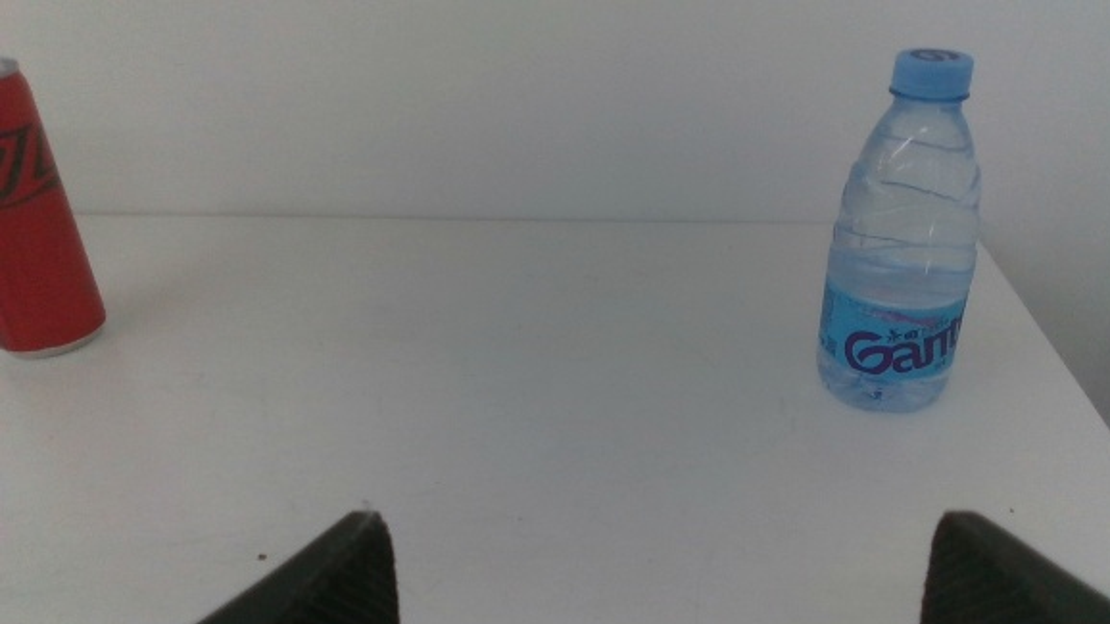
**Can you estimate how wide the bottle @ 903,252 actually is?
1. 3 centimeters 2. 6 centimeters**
2. 6 centimeters

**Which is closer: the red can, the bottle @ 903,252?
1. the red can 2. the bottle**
2. the bottle

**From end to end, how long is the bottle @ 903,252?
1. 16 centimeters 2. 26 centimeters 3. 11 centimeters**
1. 16 centimeters

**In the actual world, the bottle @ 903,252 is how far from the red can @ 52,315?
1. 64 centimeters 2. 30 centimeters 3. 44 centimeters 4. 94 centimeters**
3. 44 centimeters

